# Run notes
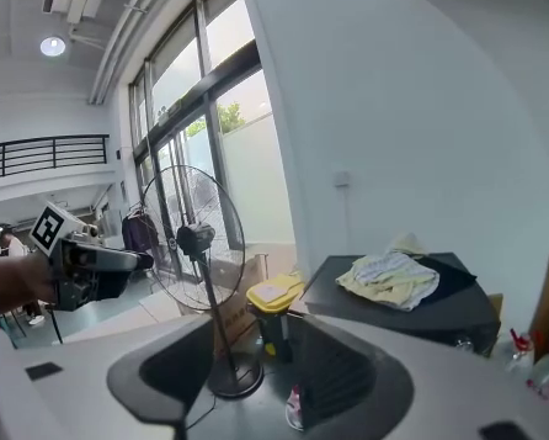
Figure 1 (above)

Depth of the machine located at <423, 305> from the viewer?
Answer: It's about 41.9 centimeters away.
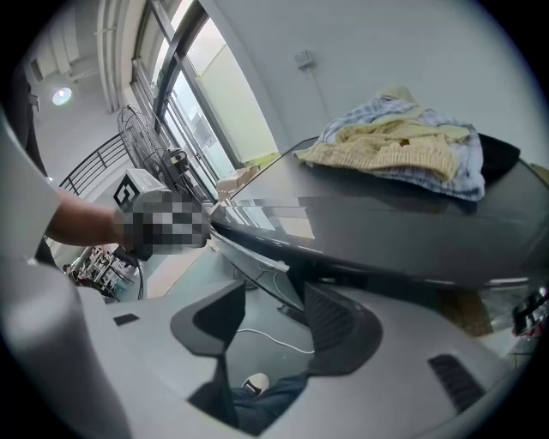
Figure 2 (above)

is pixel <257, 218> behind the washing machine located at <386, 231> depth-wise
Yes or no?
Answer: Yes
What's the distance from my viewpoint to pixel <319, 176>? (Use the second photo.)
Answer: About 17.0 centimeters.
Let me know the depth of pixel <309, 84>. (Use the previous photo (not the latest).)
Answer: Somewhere near 107.0 centimeters.
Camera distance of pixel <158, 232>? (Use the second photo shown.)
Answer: About 16.8 centimeters from the camera.
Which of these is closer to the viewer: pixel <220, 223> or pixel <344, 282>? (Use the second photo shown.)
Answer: Pixel <344, 282> is closer.
